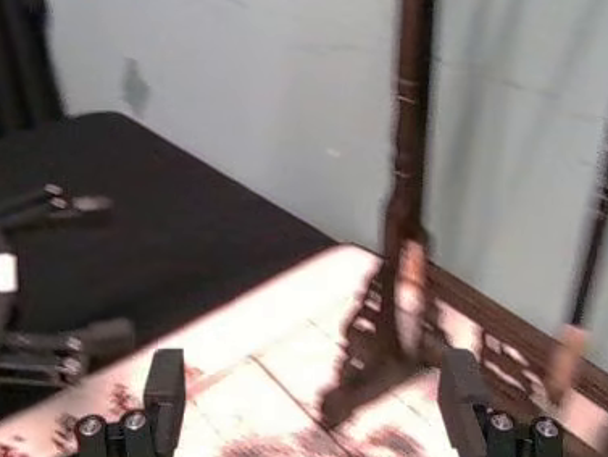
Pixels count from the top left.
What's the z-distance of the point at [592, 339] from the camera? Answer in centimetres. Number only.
39.9

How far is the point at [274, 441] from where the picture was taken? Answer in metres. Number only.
0.379

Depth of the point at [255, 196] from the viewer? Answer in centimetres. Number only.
60.0

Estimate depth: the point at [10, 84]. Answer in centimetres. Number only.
85.4

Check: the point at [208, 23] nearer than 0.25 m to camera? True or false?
false

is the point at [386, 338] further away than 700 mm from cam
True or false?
false

